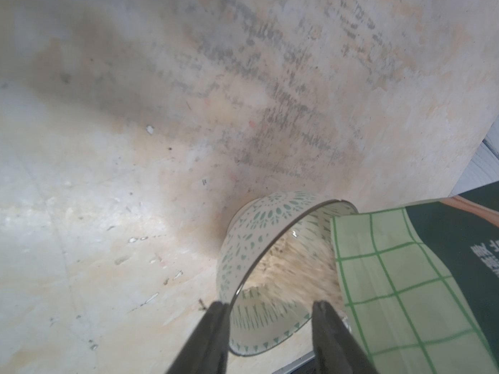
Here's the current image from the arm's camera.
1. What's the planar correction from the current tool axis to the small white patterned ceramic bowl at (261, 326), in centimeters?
Left by 0.1 centimeters, down by 9.2 centimeters
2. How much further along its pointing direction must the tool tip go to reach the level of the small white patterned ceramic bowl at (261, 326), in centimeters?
About 4.9 centimeters
